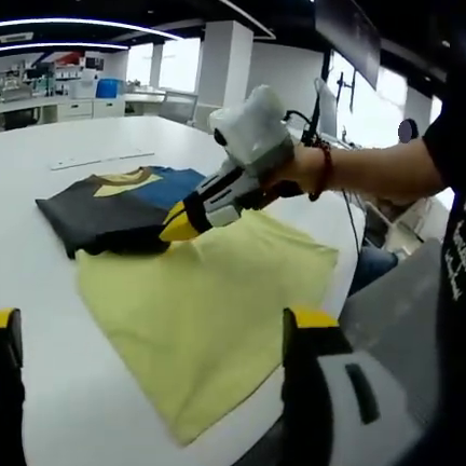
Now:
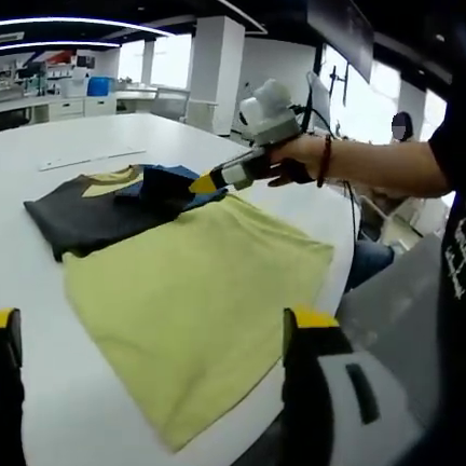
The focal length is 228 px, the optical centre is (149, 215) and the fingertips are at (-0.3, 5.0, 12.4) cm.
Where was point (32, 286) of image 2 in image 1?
[43, 284]
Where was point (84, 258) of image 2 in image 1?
[97, 256]
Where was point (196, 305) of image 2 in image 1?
[206, 304]
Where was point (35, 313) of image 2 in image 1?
[46, 310]
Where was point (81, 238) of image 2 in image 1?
[94, 237]
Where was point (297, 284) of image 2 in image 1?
[302, 286]
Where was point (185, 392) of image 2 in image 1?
[195, 388]
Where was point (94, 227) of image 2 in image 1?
[107, 226]
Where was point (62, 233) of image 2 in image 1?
[75, 231]
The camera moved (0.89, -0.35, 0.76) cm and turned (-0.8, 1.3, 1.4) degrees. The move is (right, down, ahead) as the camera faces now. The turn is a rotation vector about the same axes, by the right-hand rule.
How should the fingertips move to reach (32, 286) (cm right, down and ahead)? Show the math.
In image 1: (43, 284)
Lens distortion: too large to triangulate
Depth by eye: about 22.0 cm
Right of the camera: about -12.9 cm
Down from the camera: about 7.8 cm
Offset = (right, down, depth) - fingertips = (-12.9, 7.8, 22.0) - (-0.3, 5.0, 12.4) = (-12.6, 2.8, 9.6) cm
Between the fingers? no
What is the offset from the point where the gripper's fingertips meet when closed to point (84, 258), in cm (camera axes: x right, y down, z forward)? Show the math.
In image 1: (97, 256)
Lens distortion: small
With the camera's turn undone = (97, 256) rotated by (0.8, -1.3, -1.4) degrees = (93, 254)
Shift in x = 93 - 84 = 9 px, too small to triangulate
Depth by eye: about 26.4 cm
Right of the camera: about -7.8 cm
Down from the camera: about 5.2 cm
Offset = (right, down, depth) - fingertips = (-7.8, 5.2, 26.4) - (-0.3, 5.0, 12.4) = (-7.5, 0.2, 14.0) cm
Between the fingers? no
